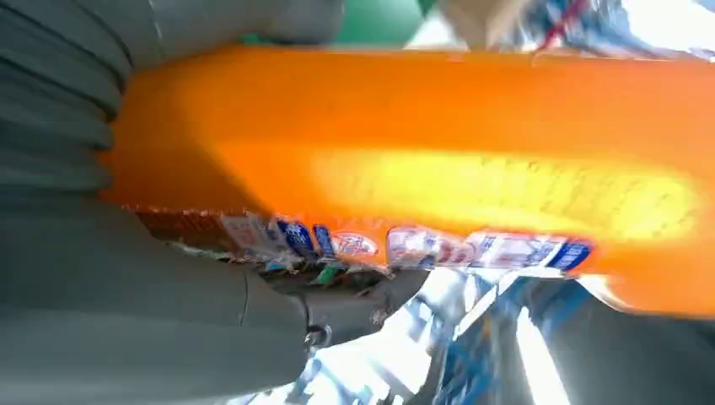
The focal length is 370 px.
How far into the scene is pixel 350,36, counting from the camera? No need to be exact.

About 21 in from the camera.

